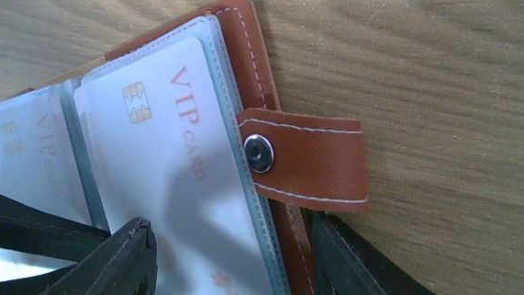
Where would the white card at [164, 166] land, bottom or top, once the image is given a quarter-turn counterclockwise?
bottom

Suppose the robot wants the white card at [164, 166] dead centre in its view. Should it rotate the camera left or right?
left

